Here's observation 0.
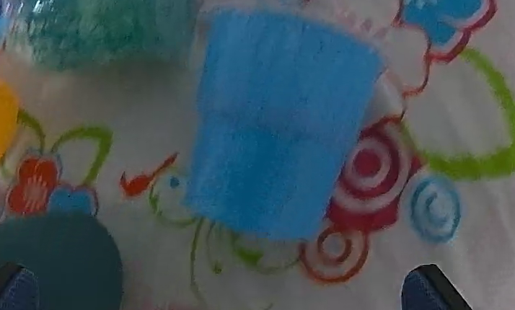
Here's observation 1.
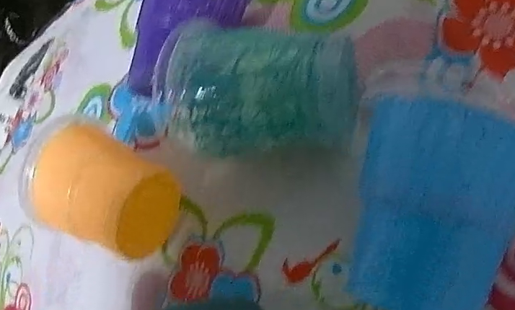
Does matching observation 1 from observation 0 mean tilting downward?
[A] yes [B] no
B
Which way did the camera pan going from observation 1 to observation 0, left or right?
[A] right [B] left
A
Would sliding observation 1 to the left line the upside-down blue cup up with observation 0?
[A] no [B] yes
B
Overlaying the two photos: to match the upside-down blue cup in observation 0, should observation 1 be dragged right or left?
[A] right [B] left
B
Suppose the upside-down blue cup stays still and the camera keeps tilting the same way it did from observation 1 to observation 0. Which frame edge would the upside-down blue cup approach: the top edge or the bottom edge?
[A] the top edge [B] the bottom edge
A
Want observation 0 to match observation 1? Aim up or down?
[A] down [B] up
B
